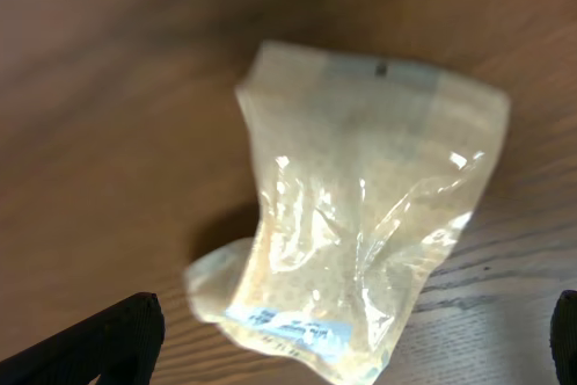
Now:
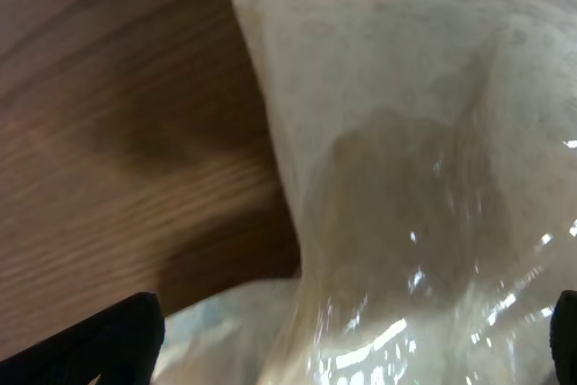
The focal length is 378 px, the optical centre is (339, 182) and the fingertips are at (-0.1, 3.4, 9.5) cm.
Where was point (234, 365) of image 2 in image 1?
[232, 276]
